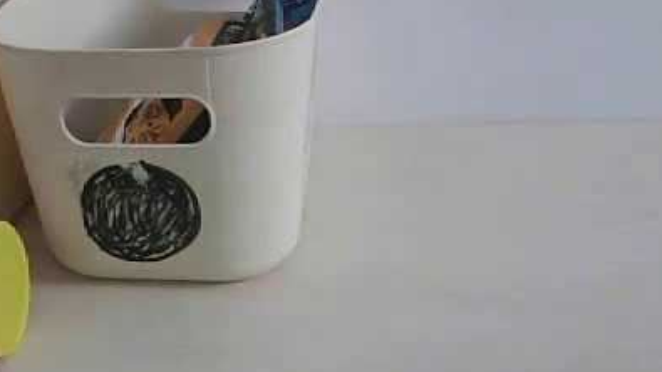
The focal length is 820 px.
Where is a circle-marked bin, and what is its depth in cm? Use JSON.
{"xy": [93, 31], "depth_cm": 59.8}
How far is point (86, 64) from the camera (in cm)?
40.4
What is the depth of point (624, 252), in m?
0.49
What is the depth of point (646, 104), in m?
0.63
